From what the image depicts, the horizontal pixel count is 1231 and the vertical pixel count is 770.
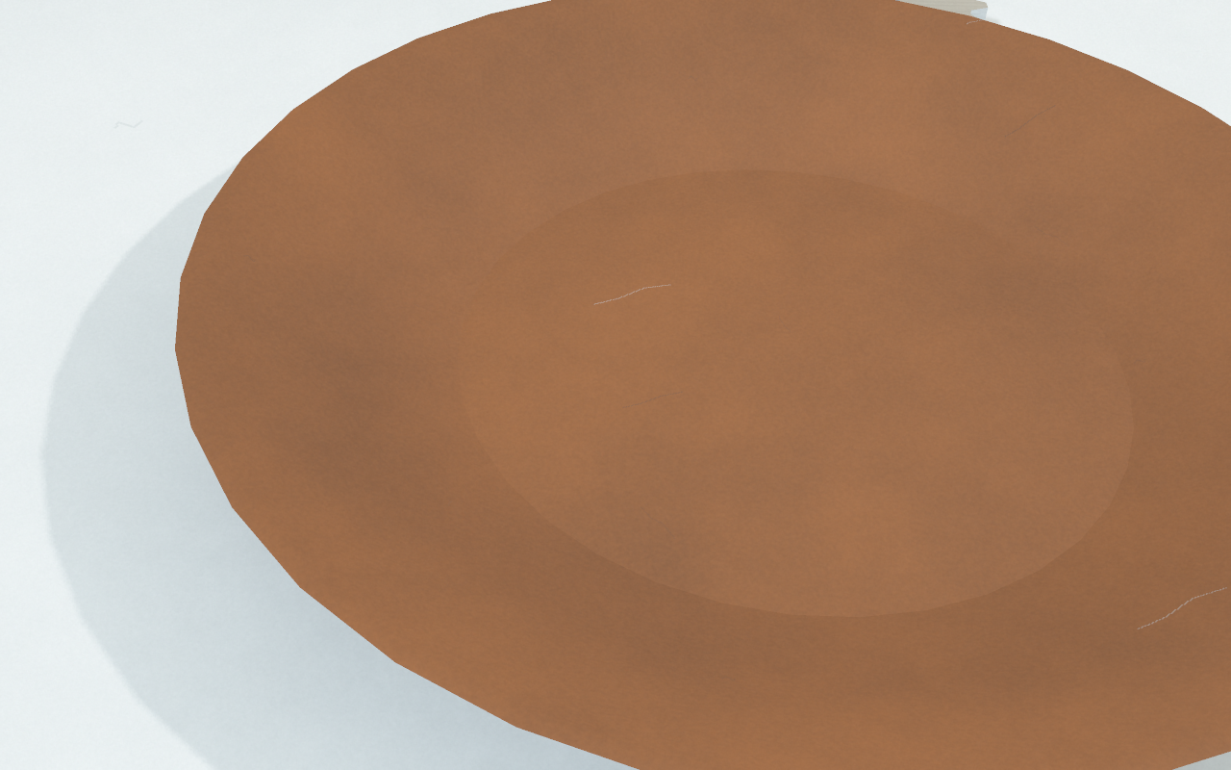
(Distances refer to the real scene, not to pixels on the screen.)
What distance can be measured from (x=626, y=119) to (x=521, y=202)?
3.5 centimetres

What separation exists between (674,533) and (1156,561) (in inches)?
2.95

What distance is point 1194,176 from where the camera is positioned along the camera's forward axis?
0.296 m

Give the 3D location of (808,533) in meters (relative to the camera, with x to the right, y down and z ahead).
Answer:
(0.031, 0.024, 0.238)

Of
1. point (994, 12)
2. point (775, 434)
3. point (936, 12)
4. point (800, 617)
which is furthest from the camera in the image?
point (994, 12)

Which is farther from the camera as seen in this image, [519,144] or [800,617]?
[519,144]

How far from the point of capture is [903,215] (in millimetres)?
306

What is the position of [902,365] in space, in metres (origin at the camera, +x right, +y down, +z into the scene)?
(0.052, -0.004, 0.270)

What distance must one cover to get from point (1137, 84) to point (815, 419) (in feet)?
0.376

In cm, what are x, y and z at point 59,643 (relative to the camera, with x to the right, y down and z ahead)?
(-8.2, 3.8, 22.0)

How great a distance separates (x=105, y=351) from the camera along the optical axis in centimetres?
26.9

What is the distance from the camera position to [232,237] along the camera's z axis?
25.9 cm

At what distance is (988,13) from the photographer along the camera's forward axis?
0.382 meters

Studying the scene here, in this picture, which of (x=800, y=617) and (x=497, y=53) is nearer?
(x=800, y=617)

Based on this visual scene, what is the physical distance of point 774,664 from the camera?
0.211 meters

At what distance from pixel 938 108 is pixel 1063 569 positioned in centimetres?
12.4

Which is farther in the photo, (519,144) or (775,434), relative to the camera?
(519,144)

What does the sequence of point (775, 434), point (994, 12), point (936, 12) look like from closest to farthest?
point (775, 434) < point (936, 12) < point (994, 12)

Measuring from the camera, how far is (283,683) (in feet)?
0.710

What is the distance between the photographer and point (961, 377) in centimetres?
26.8

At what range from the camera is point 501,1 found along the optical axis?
0.375m

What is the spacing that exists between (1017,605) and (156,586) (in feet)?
0.432

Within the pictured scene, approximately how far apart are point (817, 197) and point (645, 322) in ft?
0.185
